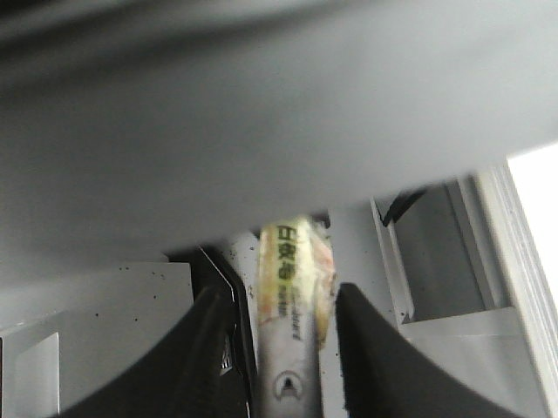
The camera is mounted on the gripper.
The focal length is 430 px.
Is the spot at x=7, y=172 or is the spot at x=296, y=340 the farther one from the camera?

the spot at x=7, y=172

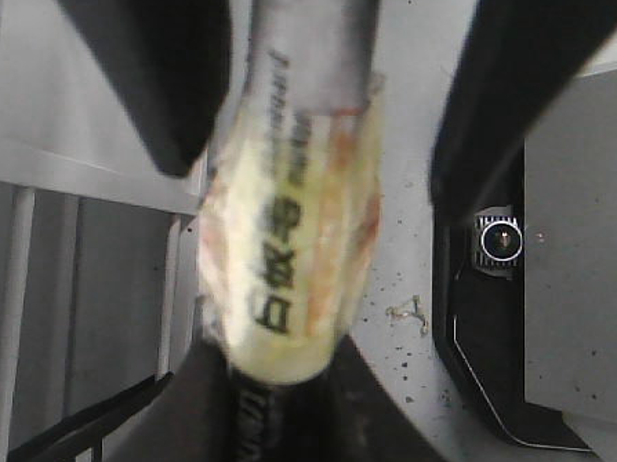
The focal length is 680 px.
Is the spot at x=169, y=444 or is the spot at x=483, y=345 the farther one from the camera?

the spot at x=483, y=345

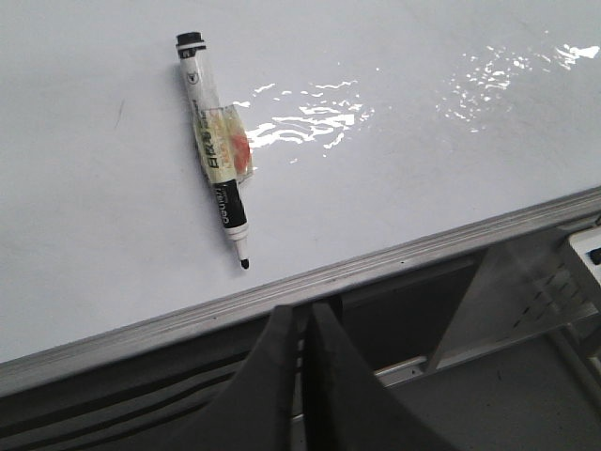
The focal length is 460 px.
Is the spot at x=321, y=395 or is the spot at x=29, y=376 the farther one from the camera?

the spot at x=29, y=376

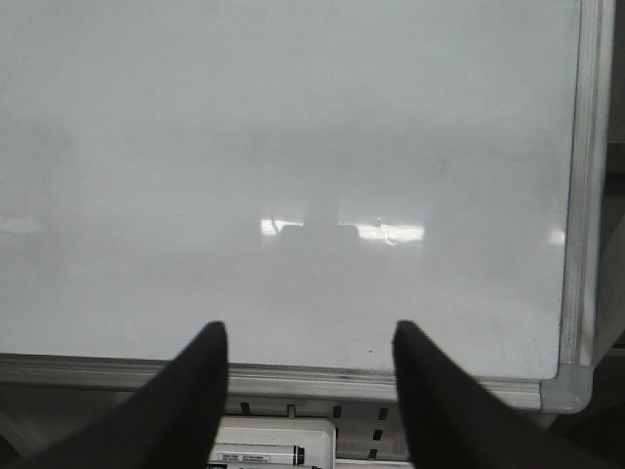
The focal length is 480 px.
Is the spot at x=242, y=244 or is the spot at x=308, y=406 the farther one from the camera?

the spot at x=308, y=406

